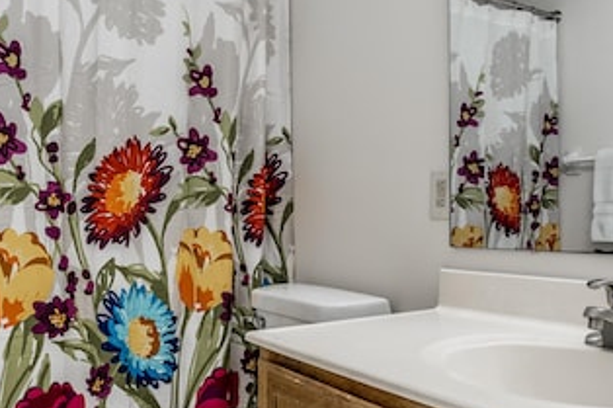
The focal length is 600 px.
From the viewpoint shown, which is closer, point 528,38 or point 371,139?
point 528,38

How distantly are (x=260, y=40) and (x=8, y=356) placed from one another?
49.9 inches

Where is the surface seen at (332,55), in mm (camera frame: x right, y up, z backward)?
(88, 482, -1987)

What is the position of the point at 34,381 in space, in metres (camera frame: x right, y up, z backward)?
(-0.76, -0.50, -1.69)

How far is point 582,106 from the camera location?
4.26ft

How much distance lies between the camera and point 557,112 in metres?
1.35

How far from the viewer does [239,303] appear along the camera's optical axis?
203 cm

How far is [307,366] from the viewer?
1.11 metres

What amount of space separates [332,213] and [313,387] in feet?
3.16

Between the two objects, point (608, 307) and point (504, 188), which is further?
point (504, 188)

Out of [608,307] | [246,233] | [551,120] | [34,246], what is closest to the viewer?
[608,307]

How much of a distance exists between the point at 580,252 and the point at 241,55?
1.28 metres

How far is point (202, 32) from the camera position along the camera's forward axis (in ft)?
6.57

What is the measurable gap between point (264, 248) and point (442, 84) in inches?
34.3

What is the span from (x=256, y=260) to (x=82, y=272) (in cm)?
57

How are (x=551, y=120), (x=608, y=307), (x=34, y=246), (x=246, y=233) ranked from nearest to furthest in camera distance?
(x=608, y=307) → (x=551, y=120) → (x=34, y=246) → (x=246, y=233)

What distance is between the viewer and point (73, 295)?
1747mm

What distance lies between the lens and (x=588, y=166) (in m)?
1.29

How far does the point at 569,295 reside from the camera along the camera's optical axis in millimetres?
1260

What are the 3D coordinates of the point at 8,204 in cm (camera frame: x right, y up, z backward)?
(-81, 0, -167)

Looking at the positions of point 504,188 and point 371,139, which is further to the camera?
point 371,139

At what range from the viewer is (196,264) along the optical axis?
1.94m

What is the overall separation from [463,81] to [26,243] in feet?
4.13
